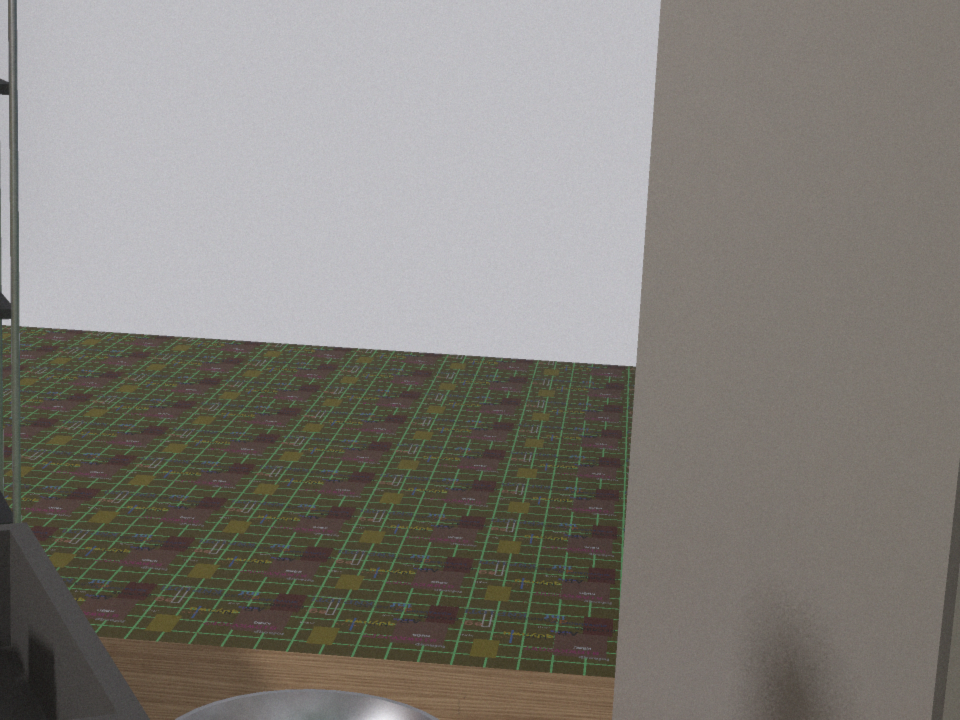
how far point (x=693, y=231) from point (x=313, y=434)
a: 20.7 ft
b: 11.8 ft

b

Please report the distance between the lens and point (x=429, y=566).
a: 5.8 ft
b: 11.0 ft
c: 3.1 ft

b

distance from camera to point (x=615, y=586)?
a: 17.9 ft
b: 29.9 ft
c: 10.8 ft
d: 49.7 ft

c

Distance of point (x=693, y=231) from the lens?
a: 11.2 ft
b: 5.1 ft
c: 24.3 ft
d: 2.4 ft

d

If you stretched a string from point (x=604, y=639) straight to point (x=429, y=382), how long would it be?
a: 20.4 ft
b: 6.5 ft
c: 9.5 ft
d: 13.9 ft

b

